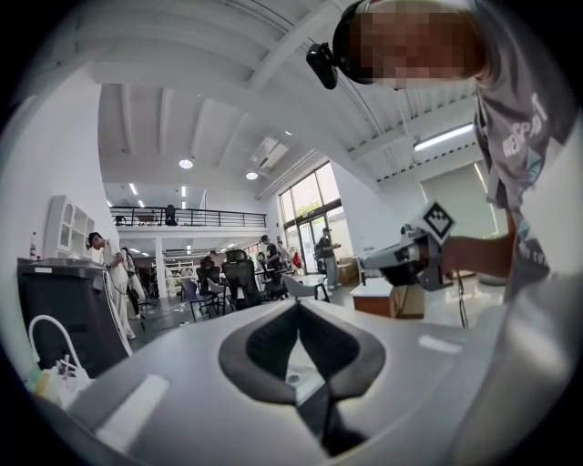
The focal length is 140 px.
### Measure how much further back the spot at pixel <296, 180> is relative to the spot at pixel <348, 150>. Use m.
4.03 m

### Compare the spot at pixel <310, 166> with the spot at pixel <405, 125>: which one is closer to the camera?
the spot at pixel <405, 125>

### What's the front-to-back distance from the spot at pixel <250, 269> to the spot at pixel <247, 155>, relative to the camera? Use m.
3.96 m

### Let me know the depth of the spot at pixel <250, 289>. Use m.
1.76 m

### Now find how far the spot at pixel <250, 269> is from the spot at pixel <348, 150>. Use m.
2.56 m

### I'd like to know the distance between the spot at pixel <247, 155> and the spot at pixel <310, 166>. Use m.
3.01 m

